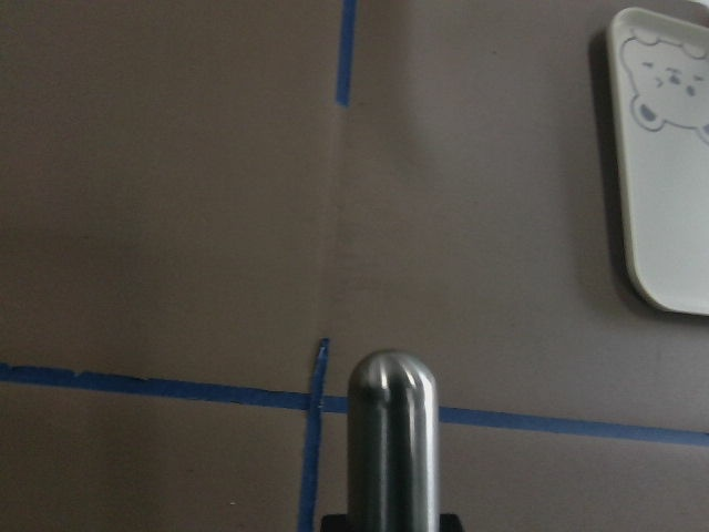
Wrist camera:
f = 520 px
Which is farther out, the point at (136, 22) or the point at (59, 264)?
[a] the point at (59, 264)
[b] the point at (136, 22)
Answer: [b]
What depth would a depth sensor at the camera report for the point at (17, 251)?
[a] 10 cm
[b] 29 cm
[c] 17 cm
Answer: [b]
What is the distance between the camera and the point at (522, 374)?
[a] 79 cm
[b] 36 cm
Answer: [b]
